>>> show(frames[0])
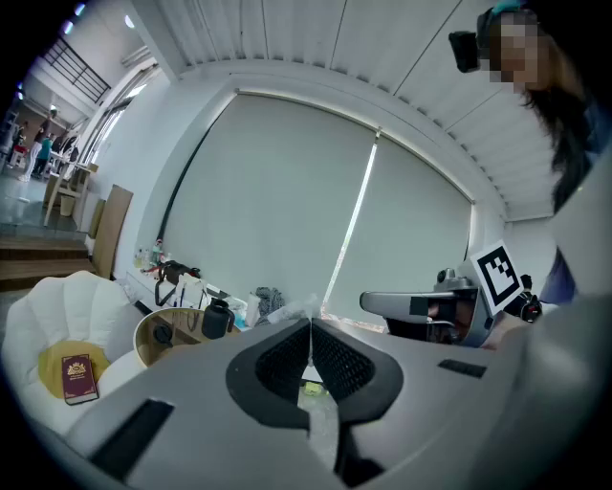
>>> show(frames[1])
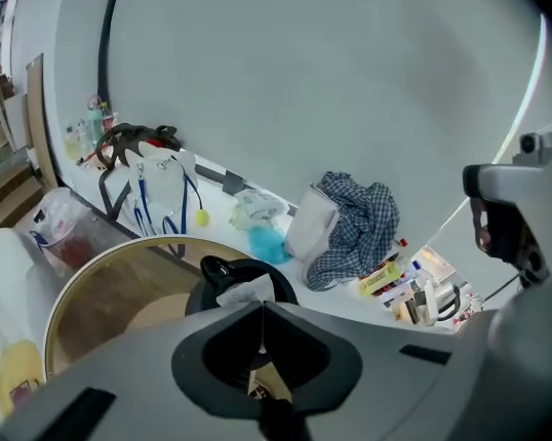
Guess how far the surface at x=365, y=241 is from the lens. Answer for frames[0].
1216 mm
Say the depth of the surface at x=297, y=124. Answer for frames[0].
1203 mm
